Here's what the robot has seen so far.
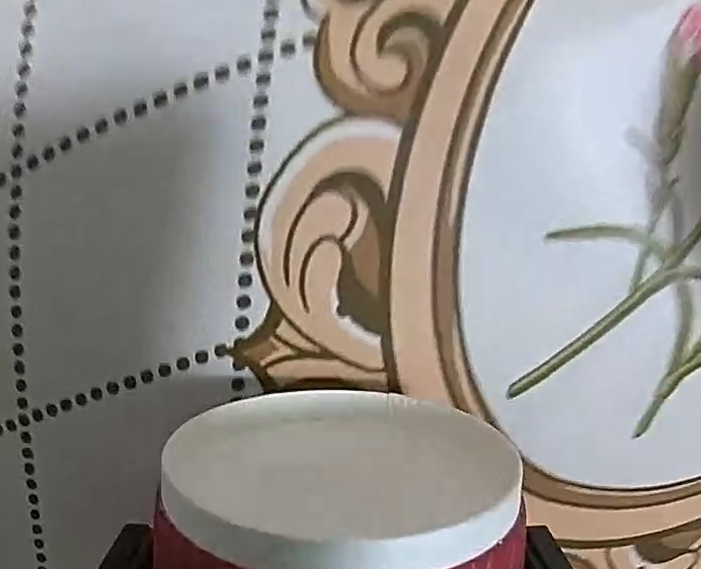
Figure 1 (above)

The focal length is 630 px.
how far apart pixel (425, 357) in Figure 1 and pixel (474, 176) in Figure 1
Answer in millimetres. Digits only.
35

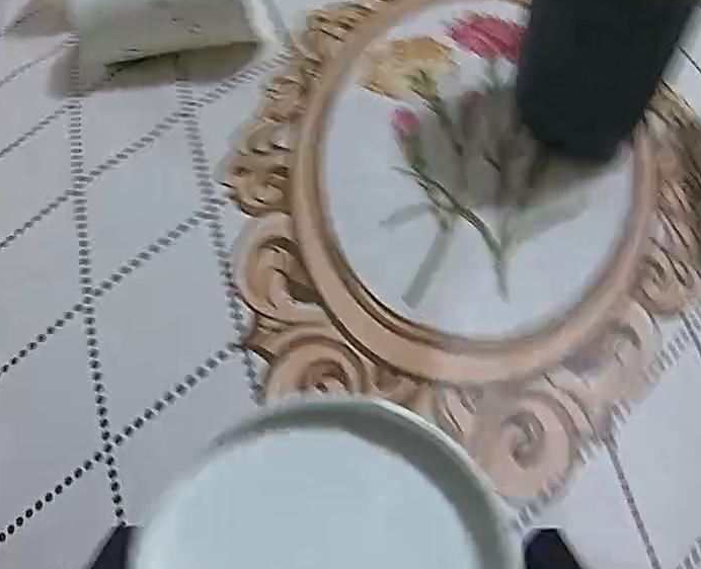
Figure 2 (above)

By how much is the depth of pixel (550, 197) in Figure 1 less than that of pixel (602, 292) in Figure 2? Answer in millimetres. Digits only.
91

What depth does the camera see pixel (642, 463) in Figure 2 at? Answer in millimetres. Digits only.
172

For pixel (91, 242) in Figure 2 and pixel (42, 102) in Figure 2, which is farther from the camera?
pixel (42, 102) in Figure 2

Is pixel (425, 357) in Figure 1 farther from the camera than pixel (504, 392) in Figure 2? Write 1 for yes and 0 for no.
0

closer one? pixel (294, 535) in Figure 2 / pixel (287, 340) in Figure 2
pixel (294, 535) in Figure 2

